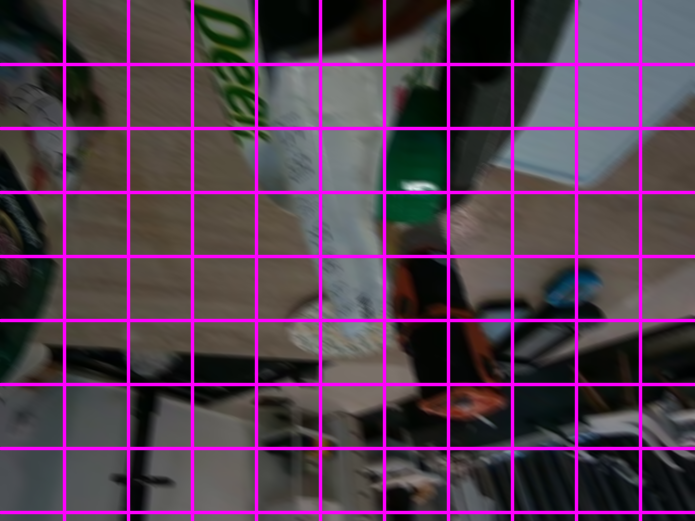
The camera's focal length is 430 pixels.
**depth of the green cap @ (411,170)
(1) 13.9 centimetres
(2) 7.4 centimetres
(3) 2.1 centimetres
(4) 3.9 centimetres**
(2)

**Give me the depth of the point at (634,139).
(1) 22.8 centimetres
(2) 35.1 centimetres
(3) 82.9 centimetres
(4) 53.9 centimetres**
(2)

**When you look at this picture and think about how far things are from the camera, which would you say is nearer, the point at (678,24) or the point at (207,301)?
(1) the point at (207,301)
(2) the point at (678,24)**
(2)

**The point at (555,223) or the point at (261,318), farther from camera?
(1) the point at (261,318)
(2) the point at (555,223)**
(1)

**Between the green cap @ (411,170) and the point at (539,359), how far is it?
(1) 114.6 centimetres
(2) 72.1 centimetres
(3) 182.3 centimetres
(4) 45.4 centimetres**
(2)

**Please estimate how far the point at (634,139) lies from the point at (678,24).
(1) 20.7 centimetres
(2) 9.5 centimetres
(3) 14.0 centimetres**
(2)

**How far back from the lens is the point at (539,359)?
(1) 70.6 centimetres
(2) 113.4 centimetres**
(1)

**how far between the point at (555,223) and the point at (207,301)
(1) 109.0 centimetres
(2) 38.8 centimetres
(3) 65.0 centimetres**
(2)

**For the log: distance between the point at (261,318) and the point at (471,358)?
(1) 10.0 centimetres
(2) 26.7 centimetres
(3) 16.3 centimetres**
(2)

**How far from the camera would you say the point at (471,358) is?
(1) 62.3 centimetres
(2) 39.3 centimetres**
(2)

